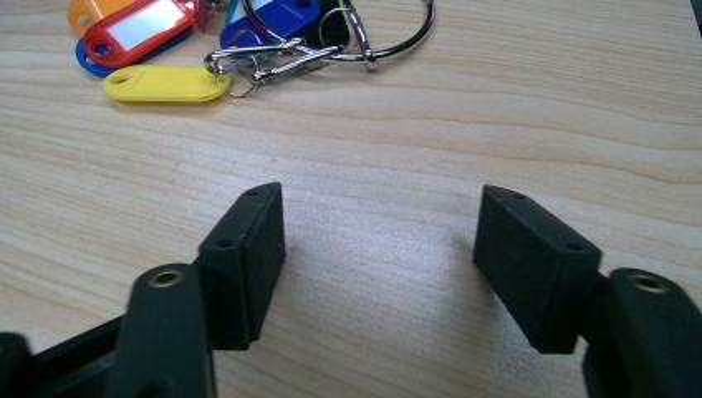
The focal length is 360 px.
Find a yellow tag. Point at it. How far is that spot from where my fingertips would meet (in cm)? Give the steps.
Where the fingertips would meet: pixel (378, 219), depth ~ 11.2 cm
Yellow tag: pixel (143, 83), depth ~ 13.5 cm
Ahead = object depth - fingertip depth = 13.5 - 11.2 = 2.3 cm
Right of the fingertips ~ -8.7 cm
Down from the fingertips ~ -5.0 cm
Distance = sqrt(ahead**2 + right**2 + down**2) = sqrt(2.3**2 + (-8.7)**2 + (-5.0)**2) = 10.3 cm
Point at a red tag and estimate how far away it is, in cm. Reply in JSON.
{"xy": [134, 29], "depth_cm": 14.4}
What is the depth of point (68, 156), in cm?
12.5
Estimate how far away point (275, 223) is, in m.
0.09
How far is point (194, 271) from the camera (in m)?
0.06
